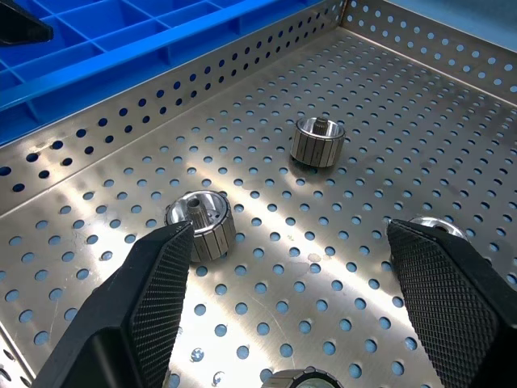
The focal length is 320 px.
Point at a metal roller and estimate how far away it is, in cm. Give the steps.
Pixel: (205, 208)
Opposite edges: (185, 194), (225, 253)
Size in pixels = sqrt((225 - 185)^2 + (253 - 194)^2) = 71 px
Actual size: about 4.4 cm
Distance from the camera = focal length * actual size / size in pixels = 320 * 4.4 / 71 = 19.8 cm
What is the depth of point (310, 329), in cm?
17.5
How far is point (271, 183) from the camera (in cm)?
24.0
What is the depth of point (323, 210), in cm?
22.5
